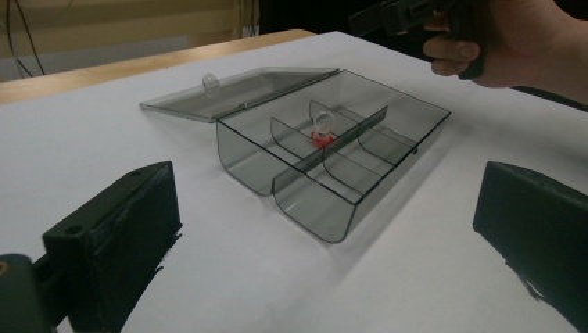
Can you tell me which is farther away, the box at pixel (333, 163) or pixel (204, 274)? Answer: The box at pixel (333, 163).
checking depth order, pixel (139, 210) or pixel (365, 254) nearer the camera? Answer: Pixel (139, 210).
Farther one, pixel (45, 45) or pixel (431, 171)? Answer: Pixel (45, 45).
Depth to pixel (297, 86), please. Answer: 28.5 centimetres.
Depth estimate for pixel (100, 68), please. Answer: 41.3 centimetres.
